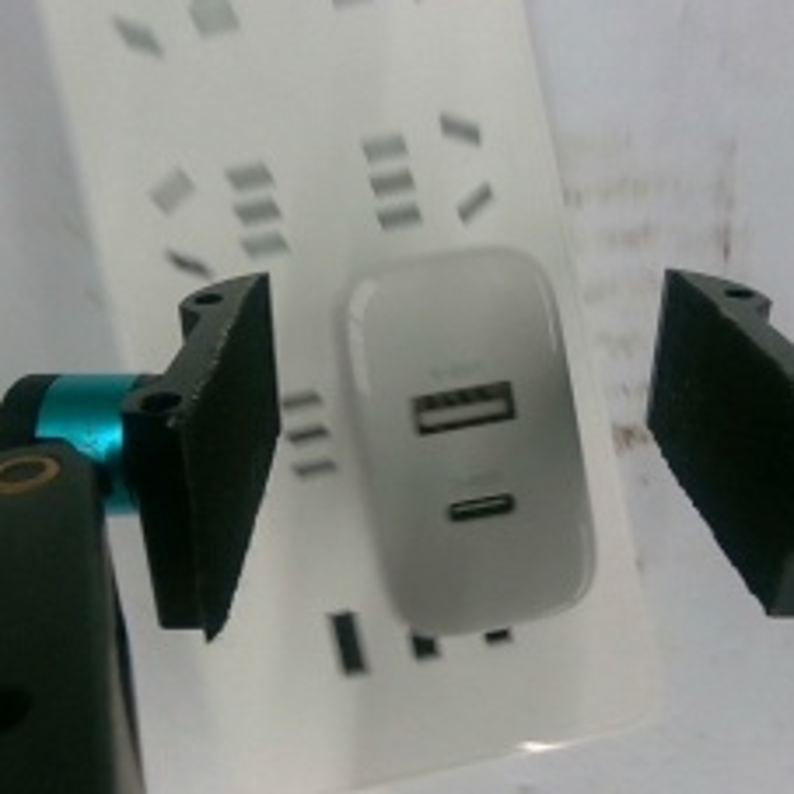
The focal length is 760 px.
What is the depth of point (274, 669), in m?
0.143
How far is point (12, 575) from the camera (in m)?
0.061
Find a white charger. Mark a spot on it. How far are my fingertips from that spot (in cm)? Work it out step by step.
Where the fingertips would meet: at (464, 418), depth ≈ 11.2 cm
White charger: at (452, 348), depth ≈ 14.0 cm
Ahead = object depth - fingertip depth = 14.0 - 11.2 = 2.8 cm
Right of the fingertips ≈ 0.0 cm
Down from the fingertips ≈ -1.1 cm
Total distance = sqrt(ahead^2 + right^2 + down^2) = sqrt(2.8^2 + 0.0^2 + (-1.1)^2) = 3.0 cm
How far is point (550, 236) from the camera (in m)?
0.140
